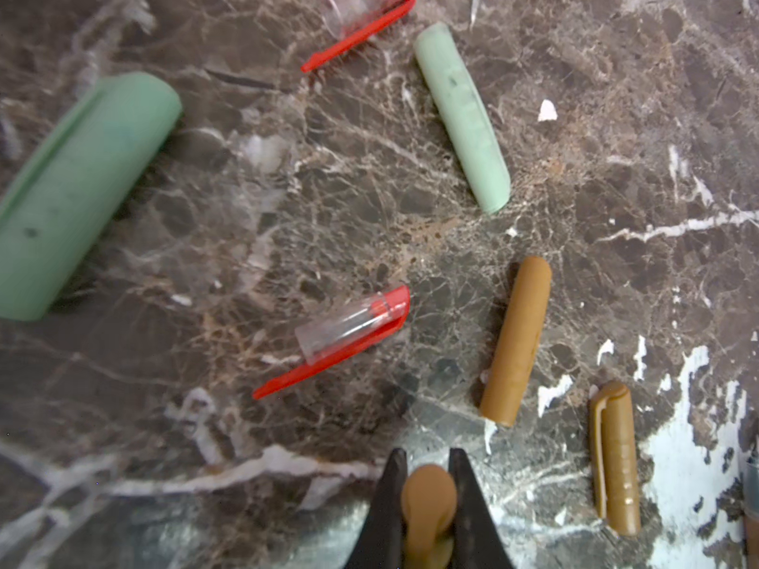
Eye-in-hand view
Any idea how wide the pen cap at (613, 447) is? Give it in mm.

Around 18 mm across.

I need to know which is nearer the camera, the pen cap at (613, 447) or the red clip at (385, 20).

That would be the red clip.

Report the point-to-point distance between the red clip at (385, 20) and the pen cap at (613, 447). Give it in mm.

About 174 mm.

